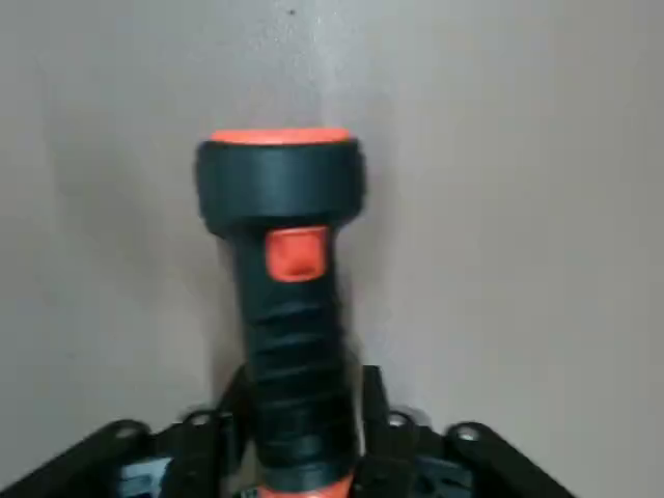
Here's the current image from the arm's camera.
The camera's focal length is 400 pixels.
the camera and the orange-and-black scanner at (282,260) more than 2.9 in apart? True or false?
true

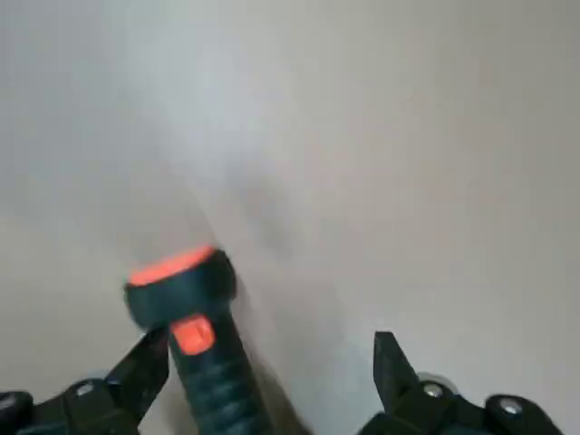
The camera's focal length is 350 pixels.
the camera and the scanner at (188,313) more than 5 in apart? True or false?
true

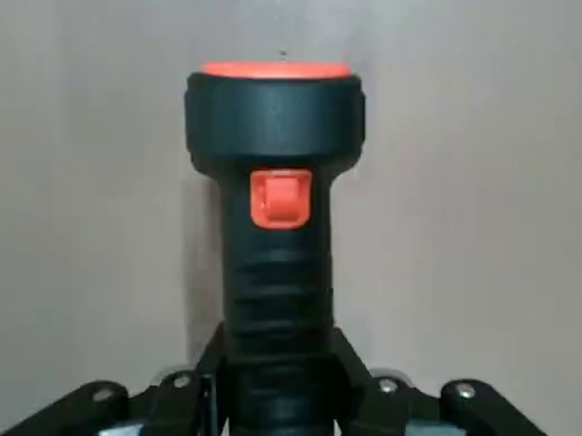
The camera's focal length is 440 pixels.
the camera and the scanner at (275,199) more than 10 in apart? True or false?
false

